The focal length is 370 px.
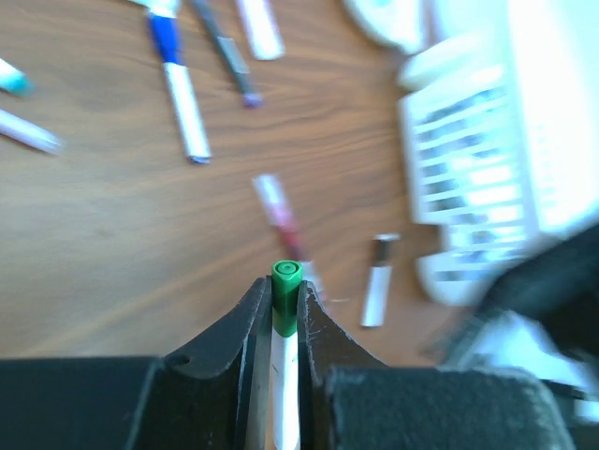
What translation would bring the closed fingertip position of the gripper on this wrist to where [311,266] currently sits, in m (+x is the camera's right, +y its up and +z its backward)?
(0.014, -0.012, -0.197)

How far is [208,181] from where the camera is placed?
277 millimetres

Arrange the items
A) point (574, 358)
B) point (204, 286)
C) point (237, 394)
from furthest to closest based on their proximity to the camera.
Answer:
1. point (204, 286)
2. point (574, 358)
3. point (237, 394)

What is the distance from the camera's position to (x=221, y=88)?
0.971 ft

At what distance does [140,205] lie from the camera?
23.9 cm

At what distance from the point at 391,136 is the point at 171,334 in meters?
0.365

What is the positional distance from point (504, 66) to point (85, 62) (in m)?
0.386

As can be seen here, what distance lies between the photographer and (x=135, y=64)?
0.812 feet

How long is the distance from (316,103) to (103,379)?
376mm

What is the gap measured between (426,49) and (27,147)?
58.4cm

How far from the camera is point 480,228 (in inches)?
16.53

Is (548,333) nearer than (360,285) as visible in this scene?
Yes

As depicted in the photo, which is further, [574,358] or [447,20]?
[447,20]

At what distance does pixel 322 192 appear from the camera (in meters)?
0.369

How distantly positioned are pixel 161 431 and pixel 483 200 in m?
0.433

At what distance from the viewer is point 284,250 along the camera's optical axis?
32.3 centimetres

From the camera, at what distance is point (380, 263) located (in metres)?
0.413

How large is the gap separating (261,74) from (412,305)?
1.066 ft

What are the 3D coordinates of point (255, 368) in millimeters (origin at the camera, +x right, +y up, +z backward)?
(-12, -34, -87)

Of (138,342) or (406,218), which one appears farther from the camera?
(406,218)

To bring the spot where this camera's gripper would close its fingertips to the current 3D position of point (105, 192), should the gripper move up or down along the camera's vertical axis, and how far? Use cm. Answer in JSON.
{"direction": "up", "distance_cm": 4.6}

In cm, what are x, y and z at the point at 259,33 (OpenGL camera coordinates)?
(-4.0, 17.1, -31.8)

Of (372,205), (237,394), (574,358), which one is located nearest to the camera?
(237,394)

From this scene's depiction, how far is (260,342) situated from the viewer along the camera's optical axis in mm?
99

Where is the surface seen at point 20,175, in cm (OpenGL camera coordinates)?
(-15.5, 2.8, -19.5)

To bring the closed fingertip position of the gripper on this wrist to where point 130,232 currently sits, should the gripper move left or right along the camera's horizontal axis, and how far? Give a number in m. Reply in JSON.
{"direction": "left", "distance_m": 0.104}

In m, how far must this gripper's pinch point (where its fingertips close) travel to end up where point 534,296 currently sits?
0.131
